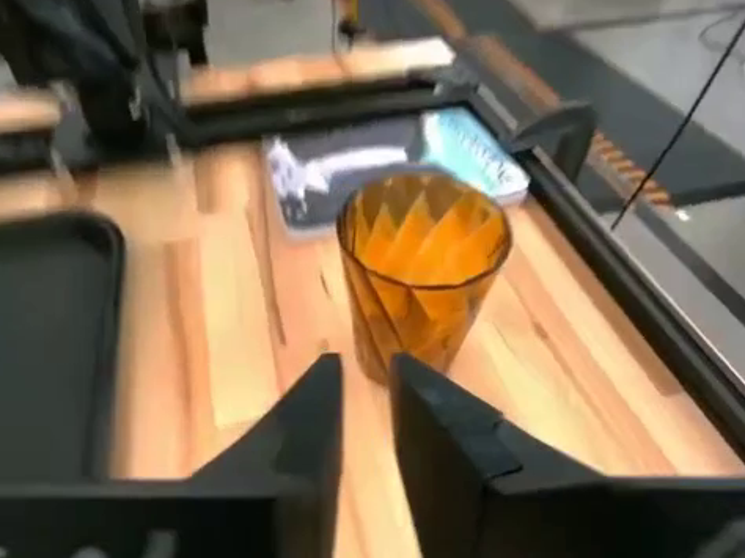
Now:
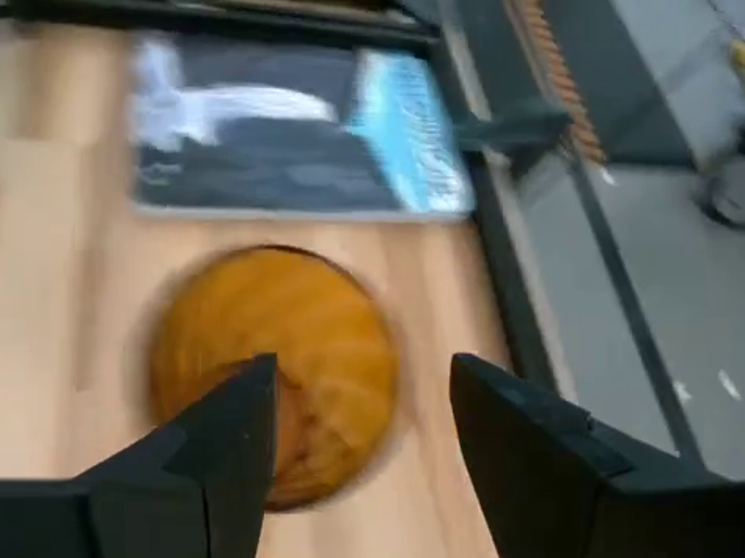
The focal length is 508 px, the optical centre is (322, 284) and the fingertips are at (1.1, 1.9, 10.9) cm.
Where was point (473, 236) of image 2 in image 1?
[550, 218]
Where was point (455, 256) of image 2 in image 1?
[542, 235]
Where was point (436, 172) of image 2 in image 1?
[494, 169]
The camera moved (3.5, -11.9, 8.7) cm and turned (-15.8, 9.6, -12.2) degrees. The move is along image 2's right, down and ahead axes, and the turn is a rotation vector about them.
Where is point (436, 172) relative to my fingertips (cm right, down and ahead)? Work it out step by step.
In image 1: (494, 169)
Lens distortion: small
Corrected for the turn = (494, 169) rotated by (15.8, -9.6, 12.2) degrees = (452, 52)
Parallax in y = 52 - 172 = -120 px
Pixels from centre = 52 - 284 = -232 px
Depth = (focal length · move down - pixels from centre · move ahead) / parallax = (508 · (-11.9) - (-232) · 8.7) / (-120) = (-6045.2 - (-2018.4)) / (-120) = -4026.8 / (-120) = 33.6 cm
Right of the camera = (x - centre x) · depth / focal length = (436 - 322) · 33.6 / 508 = 7.5 cm
Down from the camera = (y - centre y) · depth / focal length = (172 - 284) · 33.6 / 508 = -7.4 cm
Offset = (right, down, depth) - fingertips = (7.5, -7.4, 33.6) - (1.1, 1.9, 10.9) = (6.4, -9.3, 22.7) cm
Is that point where the fingertips would close? no
